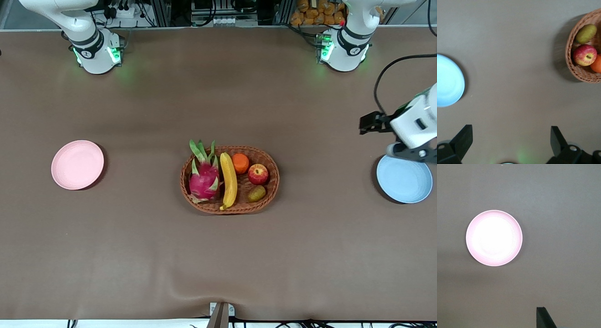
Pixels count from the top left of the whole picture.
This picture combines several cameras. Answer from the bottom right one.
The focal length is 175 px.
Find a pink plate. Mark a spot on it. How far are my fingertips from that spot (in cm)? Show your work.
Where the fingertips would meet: pixel (485, 310), depth ≈ 16.4 cm
Pink plate: pixel (494, 237), depth ≈ 61.8 cm
Ahead = object depth − fingertip depth = 61.8 − 16.4 = 45.4 cm
Right of the fingertips ≈ 0.1 cm
Down from the fingertips ≈ -9.3 cm
Distance = √(ahead² + right² + down²) = √(45.4² + 0.1² + (-9.3)²) = 46.3 cm
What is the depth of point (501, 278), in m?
0.649
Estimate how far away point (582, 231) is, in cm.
61.9
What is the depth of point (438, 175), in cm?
59.6
